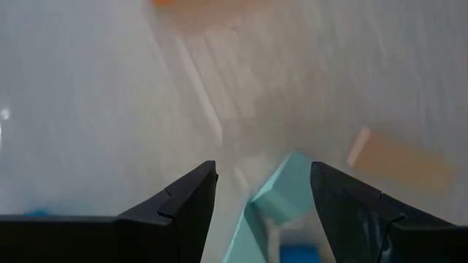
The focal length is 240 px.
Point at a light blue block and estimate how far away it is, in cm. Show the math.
Pixel: (283, 201)
Edge pixels: (272, 174), (312, 206)
Size in pixels = √((312 - 272)² + (206 - 174)²) = 51 px
Real size ≈ 3.9 cm
Depth = focal length · real size / size in pixels = 240 · 3.9 / 51 = 18.4 cm
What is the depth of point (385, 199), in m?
0.070
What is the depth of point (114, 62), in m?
0.206
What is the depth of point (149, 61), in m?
0.201
